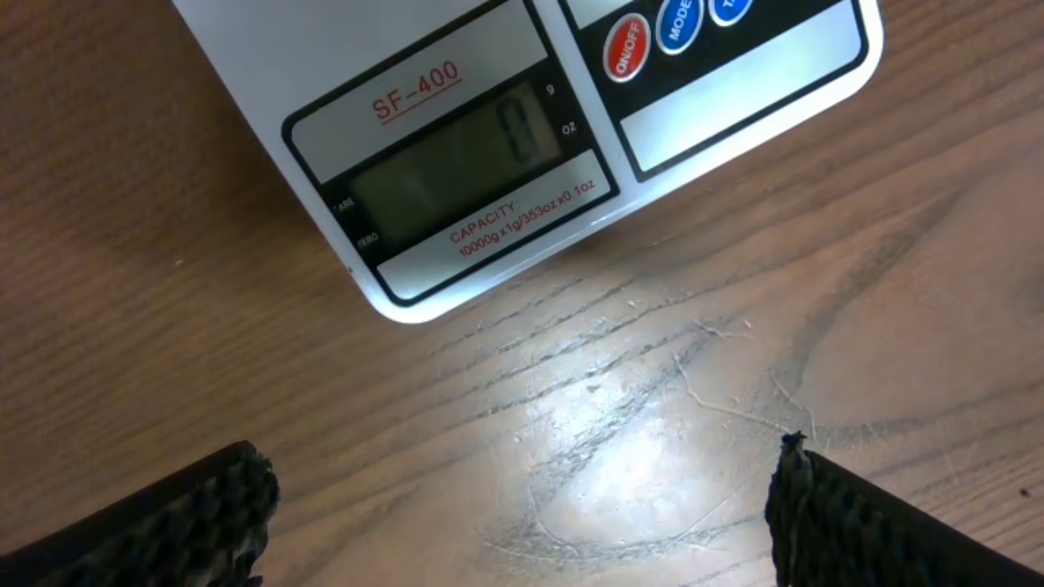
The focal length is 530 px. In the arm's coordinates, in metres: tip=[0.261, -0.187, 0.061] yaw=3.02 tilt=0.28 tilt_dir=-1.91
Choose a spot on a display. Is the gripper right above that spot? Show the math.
Display: at (429, 185)
Where the gripper would land: (508, 358)
Gap right in the image ≈ -0.022 m
Gap up in the image ≈ 0.053 m
Image right, in the arm's axes = (cos(yaw), sin(yaw)) = (cos(3.02), sin(3.02)) = (-0.993, 0.121)
Image up, in the arm's axes = (-sin(yaw), cos(yaw)) = (-0.121, -0.993)
Move = gap right × image right + gap up × image up = -0.022 × (-0.993, 0.121) + 0.053 × (-0.121, -0.993) = (0.015, -0.055) m
New position = tip + move = (0.261, -0.187) + (0.015, -0.055) = (0.276, -0.242) m
Distance to move = √(0.015² + (-0.055)²) = 0.057 m
Lined up (within 0.02 m)? 0.057 ≥ 0.02, so no
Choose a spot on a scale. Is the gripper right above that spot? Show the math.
Scale: at (477, 124)
Where the gripper would land: (508, 358)
Gap right in the image ≈ -0.009 m
Gap up in the image ≈ 0.067 m
Image right, in the arm's axes = (cos(yaw), sin(yaw)) = (cos(3.02), sin(3.02)) = (-0.993, 0.121)
Image up, in the arm's axes = (-sin(yaw), cos(yaw)) = (-0.121, -0.993)
Move = gap right × image right + gap up × image up = -0.009 × (-0.993, 0.121) + 0.067 × (-0.121, -0.993) = (0.001, -0.068) m
New position = tip + move = (0.261, -0.187) + (0.001, -0.068) = (0.262, -0.255) m
Distance to move = √(0.001² + (-0.068)²) = 0.068 m
Lined up (within 0.02 m)? 0.068 ≥ 0.02, so no
